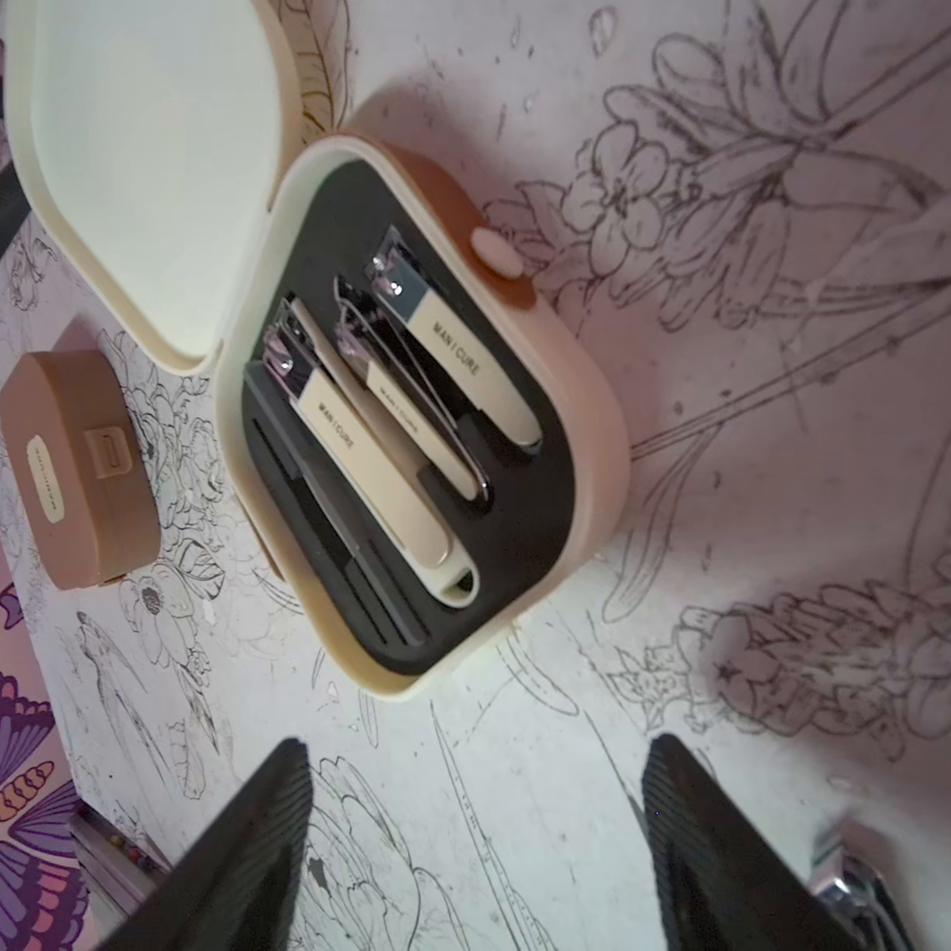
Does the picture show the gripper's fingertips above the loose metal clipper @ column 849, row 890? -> Yes
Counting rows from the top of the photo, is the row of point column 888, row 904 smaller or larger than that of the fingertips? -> Larger
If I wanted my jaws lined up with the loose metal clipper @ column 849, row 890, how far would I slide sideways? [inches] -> Right: 2.5 in
